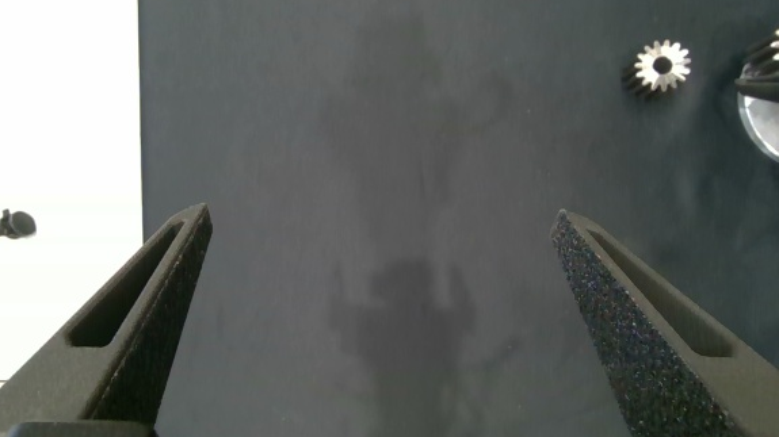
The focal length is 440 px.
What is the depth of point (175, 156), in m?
0.447
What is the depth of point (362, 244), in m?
0.419
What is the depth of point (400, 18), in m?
0.419
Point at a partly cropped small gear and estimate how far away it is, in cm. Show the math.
Position in the image: (657, 73)
Opposite edges: (638, 54), (677, 83)
Apparent size = √((677 − 638)² + (83 − 54)²) = 49 px
Actual size ≈ 3.9 cm
Depth = focal length × actual size / apparent size = 440 × 3.9 / 49 = 35.0 cm
